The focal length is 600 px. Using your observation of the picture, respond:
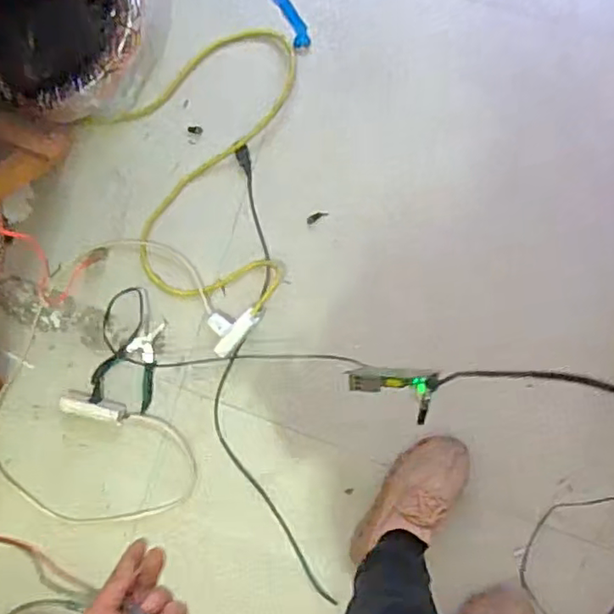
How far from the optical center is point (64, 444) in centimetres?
115.1

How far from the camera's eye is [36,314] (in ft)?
3.676

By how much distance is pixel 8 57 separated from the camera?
3.238 ft

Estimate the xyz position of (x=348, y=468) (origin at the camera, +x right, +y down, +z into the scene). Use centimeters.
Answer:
(7.8, 30.2, 110.1)

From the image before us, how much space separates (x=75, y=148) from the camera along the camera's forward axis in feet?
3.491

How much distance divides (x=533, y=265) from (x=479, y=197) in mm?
155

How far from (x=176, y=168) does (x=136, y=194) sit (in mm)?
90

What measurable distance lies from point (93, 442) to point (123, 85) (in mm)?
666

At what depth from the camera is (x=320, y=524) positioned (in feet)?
3.631

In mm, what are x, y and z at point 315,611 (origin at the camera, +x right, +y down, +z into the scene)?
(17, 571, 1088)

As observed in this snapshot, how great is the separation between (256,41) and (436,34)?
0.977 ft

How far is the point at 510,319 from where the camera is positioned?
111.6 cm

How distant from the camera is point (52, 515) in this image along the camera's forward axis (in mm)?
1165

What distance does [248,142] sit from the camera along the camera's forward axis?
106.7 centimetres

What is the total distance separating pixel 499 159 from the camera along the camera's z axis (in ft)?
3.574

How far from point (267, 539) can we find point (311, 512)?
0.102 meters

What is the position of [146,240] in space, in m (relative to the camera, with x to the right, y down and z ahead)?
(-0.297, -0.122, 1.102)

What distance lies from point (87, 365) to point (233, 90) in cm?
56.8
